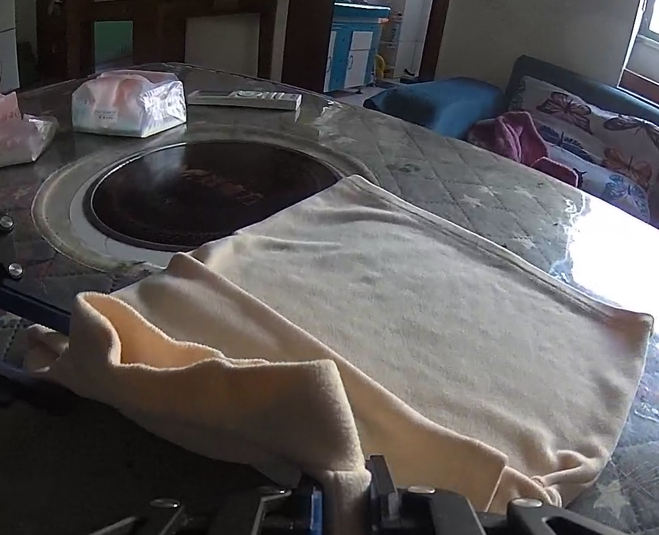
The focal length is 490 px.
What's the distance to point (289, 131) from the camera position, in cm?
Around 57.4 cm.

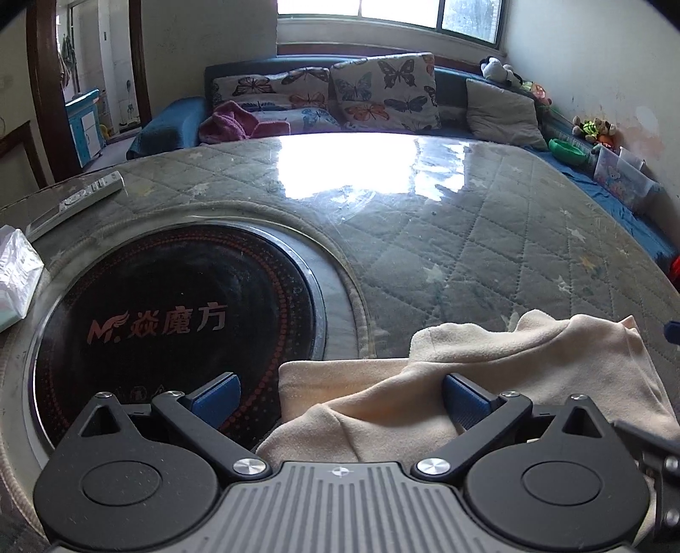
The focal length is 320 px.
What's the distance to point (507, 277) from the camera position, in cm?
Around 23.2 cm.

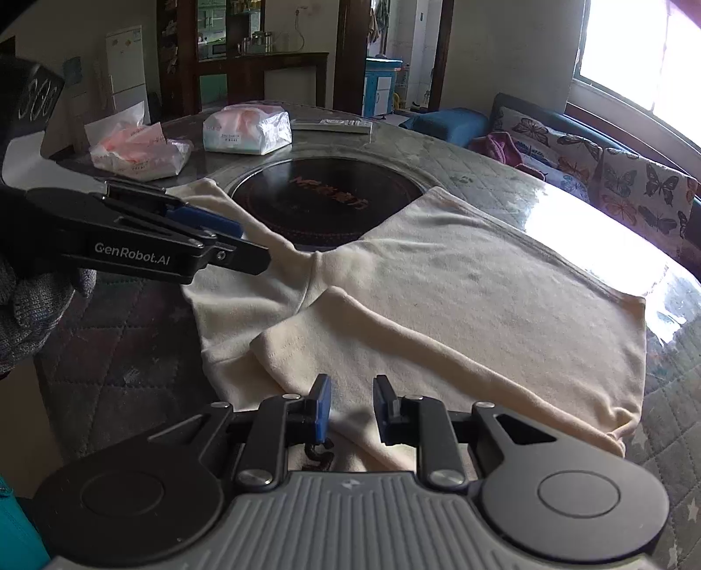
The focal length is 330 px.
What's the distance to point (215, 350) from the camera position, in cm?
Around 18.3 cm.

